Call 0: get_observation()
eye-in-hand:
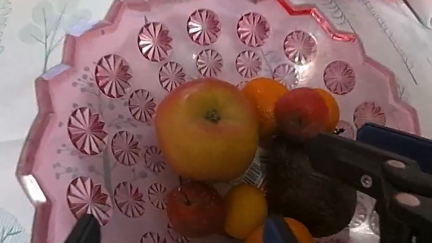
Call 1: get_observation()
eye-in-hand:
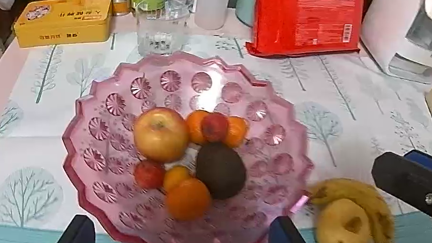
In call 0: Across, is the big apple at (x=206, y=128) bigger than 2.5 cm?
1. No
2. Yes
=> 2. Yes
